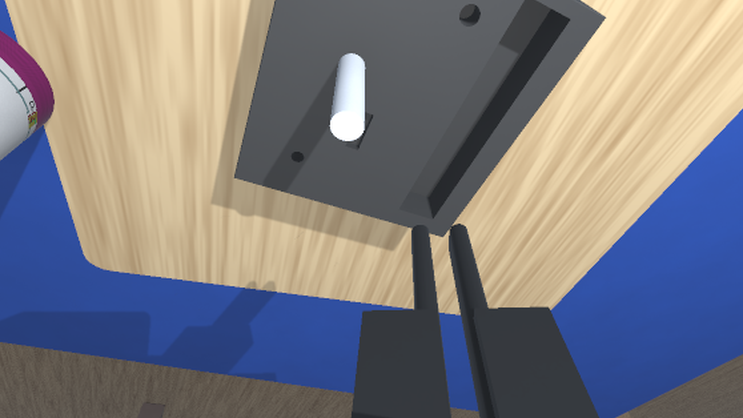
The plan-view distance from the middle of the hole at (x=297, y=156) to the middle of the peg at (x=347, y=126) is 0.055 m.
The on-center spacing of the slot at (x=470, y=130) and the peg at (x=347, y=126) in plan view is 0.065 m.
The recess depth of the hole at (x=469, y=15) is 0.011 m.
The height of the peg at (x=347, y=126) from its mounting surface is 0.050 m.
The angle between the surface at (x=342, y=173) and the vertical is 90°.
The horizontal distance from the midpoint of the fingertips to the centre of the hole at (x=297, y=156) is 0.064 m.
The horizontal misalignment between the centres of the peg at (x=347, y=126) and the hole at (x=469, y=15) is 0.053 m.
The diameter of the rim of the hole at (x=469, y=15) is 0.009 m.
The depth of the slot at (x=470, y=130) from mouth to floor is 0.020 m.
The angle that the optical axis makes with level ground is 48°.
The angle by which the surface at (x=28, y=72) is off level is 90°.
